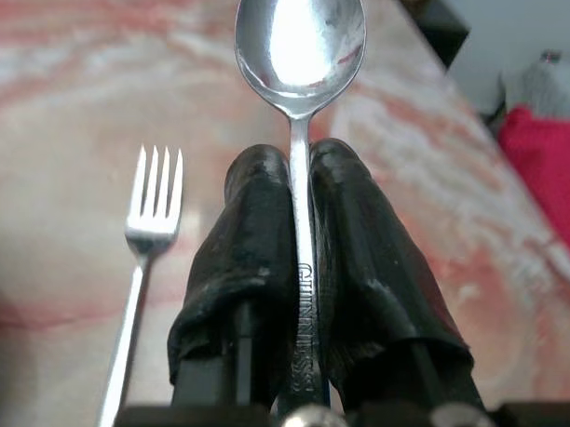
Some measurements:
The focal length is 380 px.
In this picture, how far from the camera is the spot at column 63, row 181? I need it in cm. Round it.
19 cm.
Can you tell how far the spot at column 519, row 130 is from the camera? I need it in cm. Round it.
54 cm.
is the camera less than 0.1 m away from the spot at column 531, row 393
No.
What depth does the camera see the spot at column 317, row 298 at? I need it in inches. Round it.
3 in.
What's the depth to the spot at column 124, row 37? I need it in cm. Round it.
28 cm.
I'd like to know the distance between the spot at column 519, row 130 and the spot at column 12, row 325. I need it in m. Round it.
0.62 m.
